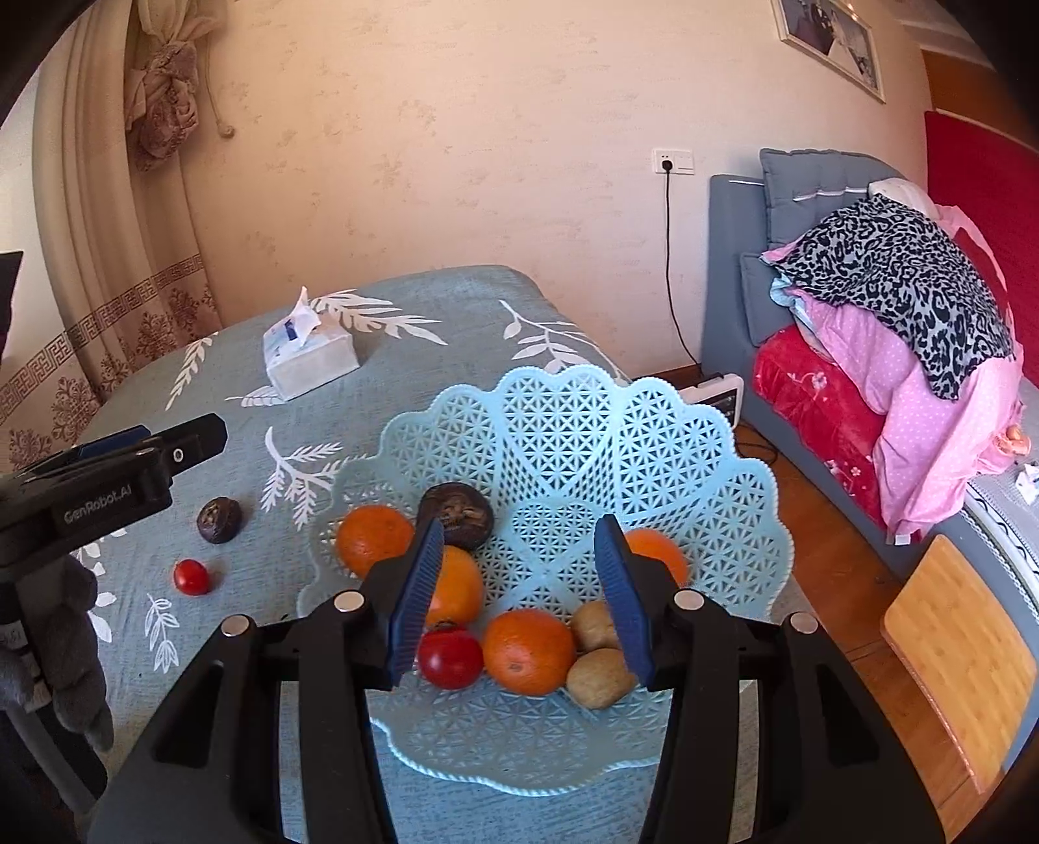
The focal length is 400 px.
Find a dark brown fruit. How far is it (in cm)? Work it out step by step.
Position in the image: (463, 511)
Endpoints: (430, 488), (486, 539)
Size in the image = √((486 − 430)² + (539 − 488)²) = 76 px
Real size ≈ 4.1 cm
Distance from the camera = focal length × real size / size in the image = 400 × 4.1 / 76 = 21.6 cm
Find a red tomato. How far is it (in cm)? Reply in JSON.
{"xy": [449, 652], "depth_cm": 14.3}
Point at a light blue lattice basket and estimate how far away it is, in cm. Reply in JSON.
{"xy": [564, 449], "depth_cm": 24.3}
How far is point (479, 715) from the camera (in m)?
0.131
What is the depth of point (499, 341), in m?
0.408
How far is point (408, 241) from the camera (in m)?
1.057
